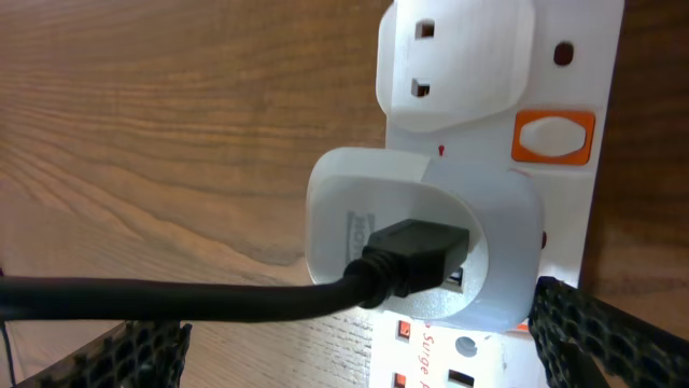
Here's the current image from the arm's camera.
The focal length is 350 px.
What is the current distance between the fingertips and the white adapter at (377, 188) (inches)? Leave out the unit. 1.5
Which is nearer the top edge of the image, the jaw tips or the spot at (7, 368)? the jaw tips
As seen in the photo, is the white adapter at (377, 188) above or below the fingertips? above
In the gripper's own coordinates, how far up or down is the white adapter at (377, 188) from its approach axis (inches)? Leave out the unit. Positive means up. 1.3
